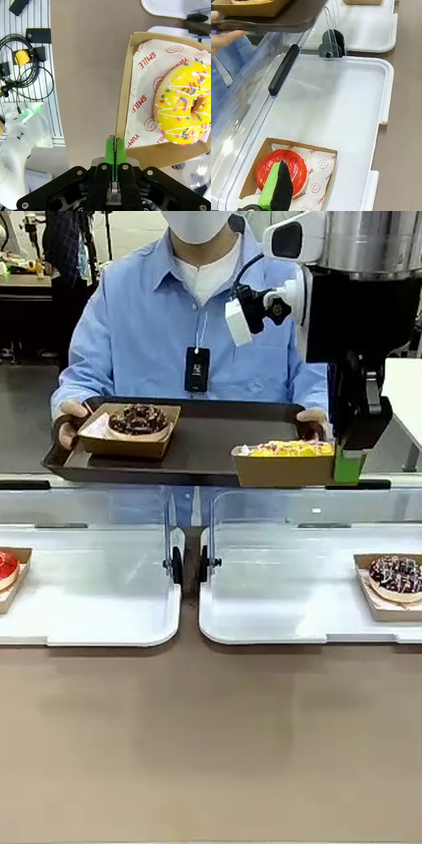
Operator: Need to know the nearer one: the point at (x=417, y=7) or the red donut at pixel (x=296, y=164).
Robot: the red donut at pixel (x=296, y=164)
Operator: I wonder if the point at (x=407, y=49) is further away from the camera than the point at (x=367, y=102).
Robot: yep
Operator: Give me the depth of the point at (x=406, y=38).
Robot: about 0.647 meters
Operator: What's the depth of the point at (x=347, y=148) in this frame?
Robot: about 0.471 meters
Operator: Based on this photo, what's the distance between the red donut at pixel (x=296, y=164) and the point at (x=367, y=102)?
Robot: about 0.202 meters
